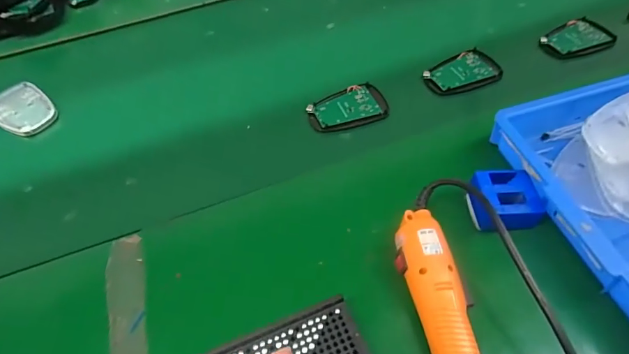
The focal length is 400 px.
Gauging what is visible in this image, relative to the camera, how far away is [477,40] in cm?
57.3

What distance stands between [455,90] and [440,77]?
0.085 feet

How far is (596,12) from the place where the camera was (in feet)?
1.872

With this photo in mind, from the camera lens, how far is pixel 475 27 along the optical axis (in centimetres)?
58.3

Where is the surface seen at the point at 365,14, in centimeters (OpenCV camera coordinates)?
(8.2, -25.9, 64.0)

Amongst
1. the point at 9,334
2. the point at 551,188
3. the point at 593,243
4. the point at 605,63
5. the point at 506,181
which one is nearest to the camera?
the point at 593,243

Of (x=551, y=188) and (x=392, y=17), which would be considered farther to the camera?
(x=392, y=17)

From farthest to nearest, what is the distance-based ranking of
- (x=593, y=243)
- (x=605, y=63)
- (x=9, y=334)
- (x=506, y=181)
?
(x=9, y=334)
(x=605, y=63)
(x=506, y=181)
(x=593, y=243)

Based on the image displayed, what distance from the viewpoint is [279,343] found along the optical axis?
32.2 centimetres

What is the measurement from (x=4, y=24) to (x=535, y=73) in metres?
0.813

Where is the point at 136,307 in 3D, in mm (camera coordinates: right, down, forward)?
(-161, 119, 369)

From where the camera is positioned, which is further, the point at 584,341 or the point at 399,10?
the point at 399,10

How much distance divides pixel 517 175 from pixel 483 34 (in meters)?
0.285

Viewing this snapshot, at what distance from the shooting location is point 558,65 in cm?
52.9

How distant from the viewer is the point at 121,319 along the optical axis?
36.5 centimetres

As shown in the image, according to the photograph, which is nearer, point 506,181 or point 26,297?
point 506,181

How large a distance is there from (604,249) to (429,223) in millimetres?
134

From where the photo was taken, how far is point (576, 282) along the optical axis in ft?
1.139

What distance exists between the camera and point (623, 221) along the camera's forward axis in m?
0.349

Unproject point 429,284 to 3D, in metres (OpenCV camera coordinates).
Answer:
(0.092, 0.085, 0.312)

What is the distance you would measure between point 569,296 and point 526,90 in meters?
0.306

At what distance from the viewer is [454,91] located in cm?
50.7

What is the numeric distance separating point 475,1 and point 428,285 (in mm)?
481
